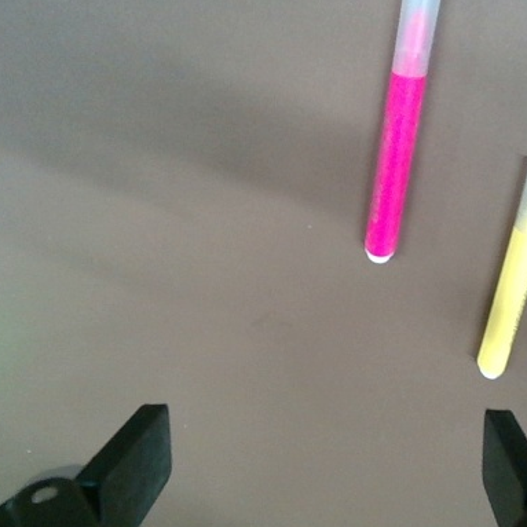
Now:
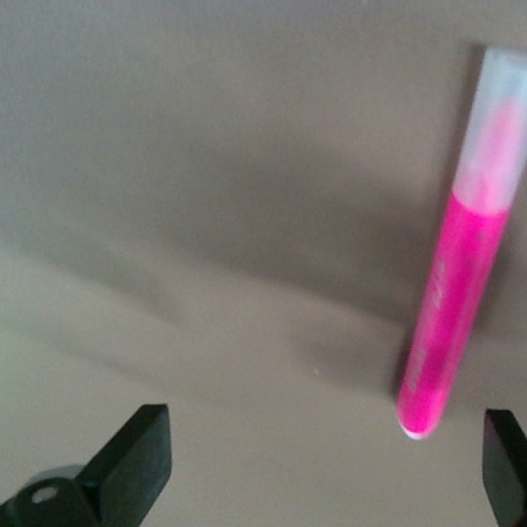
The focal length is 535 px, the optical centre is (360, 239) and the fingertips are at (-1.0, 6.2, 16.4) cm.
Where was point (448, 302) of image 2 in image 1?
[394, 144]
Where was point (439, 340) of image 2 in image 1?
[391, 175]
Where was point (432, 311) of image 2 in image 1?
[385, 153]
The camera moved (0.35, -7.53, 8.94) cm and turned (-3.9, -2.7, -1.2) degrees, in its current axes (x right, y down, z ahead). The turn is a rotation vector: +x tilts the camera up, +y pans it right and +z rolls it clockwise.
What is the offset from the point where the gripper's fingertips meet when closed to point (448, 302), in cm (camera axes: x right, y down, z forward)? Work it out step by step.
In image 1: (394, 144)
Lens distortion: small
Corrected for the turn = (394, 144) rotated by (3.9, 2.7, 1.2) degrees = (423, 106)
Shift in y = 106 - 302 = -196 px
Pixels from centre = 106 - 239 = -133 px
Depth = (focal length * move down - pixels from centre * move ahead) / shift = (535 * (-7.53) - (-133) * 8.94) / (-196) = (-4028.55 - (-1189.02)) / (-196) = -2839.53 / (-196) = 14.5 cm
Right of the camera = (x - centre x) * depth / focal length = (448 - 360) * 14.5 / 535 = 2.4 cm
Down from the camera = (y - centre y) * depth / focal length = (302 - 239) * 14.5 / 535 = 1.7 cm
Offset = (right, down, depth) - fingertips = (2.4, 1.7, 14.5) - (-1.0, 6.2, 16.4) = (3.4, -4.5, -1.9) cm
Between the fingers? no
